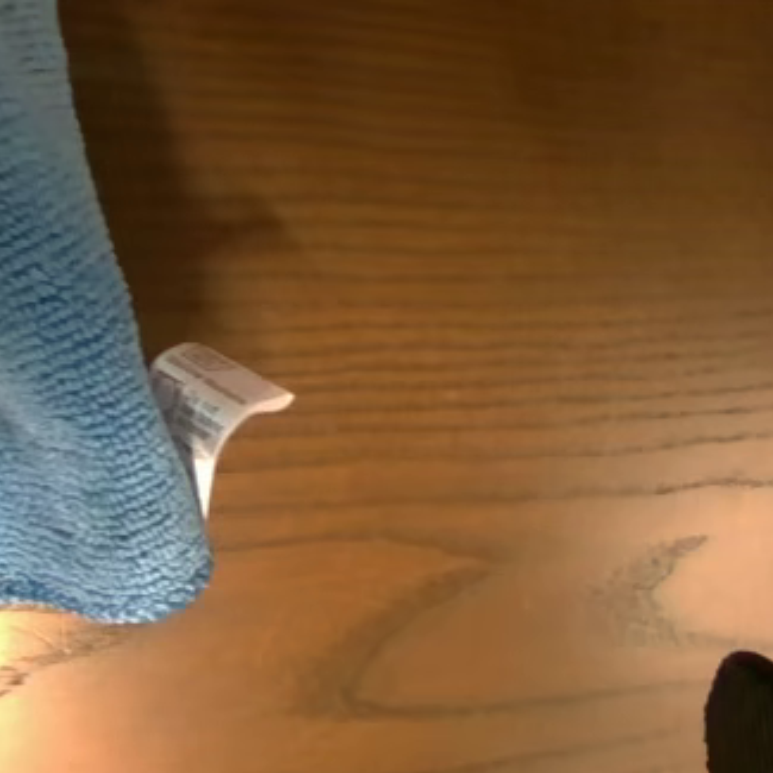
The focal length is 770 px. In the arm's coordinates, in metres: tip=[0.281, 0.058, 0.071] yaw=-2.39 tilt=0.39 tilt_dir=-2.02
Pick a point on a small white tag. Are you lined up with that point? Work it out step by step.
Small white tag: at (212, 393)
Going straight down, the gripper lands at: (194, 477)
Offset right in the image ≈ -0.001 m
Offset up in the image ≈ 0.025 m
Image right, in the arm's axes = (cos(yaw), sin(yaw)) = (cos(-2.39), sin(-2.39)) = (-0.731, -0.683)
Image up, in the arm's axes = (-sin(yaw), cos(yaw)) = (0.683, -0.731)
Move = offset right × image right + offset up × image up = -0.001 × (-0.731, -0.683) + 0.025 × (0.683, -0.731) = (0.018, -0.018) m
Goal = tip + move = (0.281, 0.058) + (0.018, -0.018) = (0.299, 0.040) m
Distance to move = √(0.018² + (-0.018)²) = 0.025 m
Lined up (within 0.02 m)? 0.025 ≥ 0.02, so no
